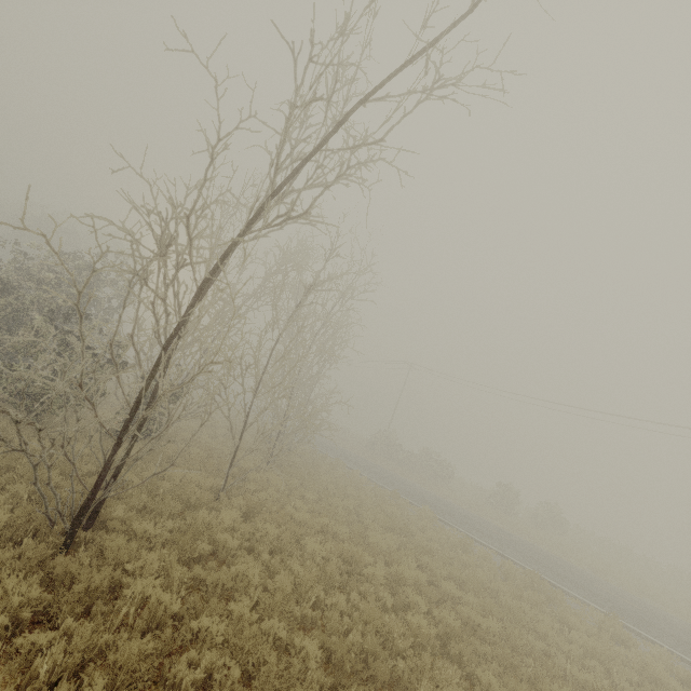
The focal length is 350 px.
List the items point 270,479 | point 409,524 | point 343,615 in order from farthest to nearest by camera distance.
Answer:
1. point 409,524
2. point 270,479
3. point 343,615

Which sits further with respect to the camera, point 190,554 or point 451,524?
point 451,524

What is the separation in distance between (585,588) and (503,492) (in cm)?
1622

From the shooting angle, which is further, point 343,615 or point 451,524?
point 451,524

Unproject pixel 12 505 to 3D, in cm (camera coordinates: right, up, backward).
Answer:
(-638, -307, -662)

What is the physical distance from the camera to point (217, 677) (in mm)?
4617

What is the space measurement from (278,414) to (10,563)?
482 inches

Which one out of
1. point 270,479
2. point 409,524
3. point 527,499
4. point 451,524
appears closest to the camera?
point 270,479

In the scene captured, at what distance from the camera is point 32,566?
5.09 metres

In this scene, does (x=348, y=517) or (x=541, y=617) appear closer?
(x=541, y=617)

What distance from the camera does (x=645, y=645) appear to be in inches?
460

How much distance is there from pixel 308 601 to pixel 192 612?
2473mm

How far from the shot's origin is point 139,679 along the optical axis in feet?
14.0

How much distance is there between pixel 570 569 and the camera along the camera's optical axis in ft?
58.7

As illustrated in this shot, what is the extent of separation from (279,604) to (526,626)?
768 centimetres

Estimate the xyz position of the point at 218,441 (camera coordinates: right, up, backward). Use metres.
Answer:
(-6.49, -4.89, -17.67)

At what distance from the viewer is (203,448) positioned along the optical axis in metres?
15.1

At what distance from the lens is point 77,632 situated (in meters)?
4.44

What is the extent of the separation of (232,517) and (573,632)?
33.0ft

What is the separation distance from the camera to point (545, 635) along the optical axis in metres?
9.24
